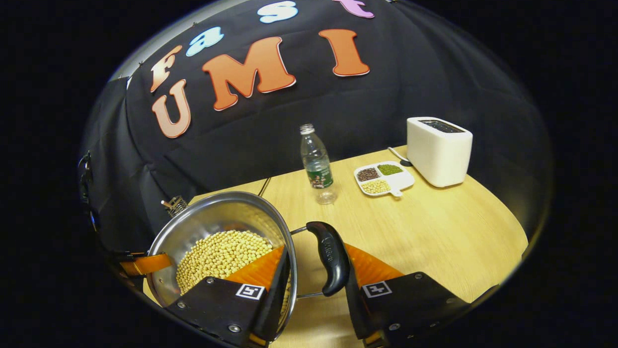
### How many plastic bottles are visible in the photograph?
One bottle

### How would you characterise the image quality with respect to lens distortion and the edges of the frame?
The image has strong fisheye distortion, with black areas surrounding the curved field of view.

### distance the wooden table at 439,231 and the white toaster at 439,150
In cm, please. Answer in JSON.
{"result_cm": 21.2}

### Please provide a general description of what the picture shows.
A gripper is positioned at a metal pot of pale yellow beans on a wooden table, with a clear bottle, a divided white dish and a white toaster nearby, in front of a black cloth bearing colourful letters.

### Which of these is closer to the viewer: the wooden table at 439,231 or the white toaster at 439,150? Answer in JSON.
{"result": "wooden table"}

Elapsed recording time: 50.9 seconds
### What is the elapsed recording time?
50.9 seconds

### I'm trying to figure out if the pot at 215,217 or pixel 393,217 is closer to the camera. Which? Answer in JSON.
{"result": "pot at 215,217"}

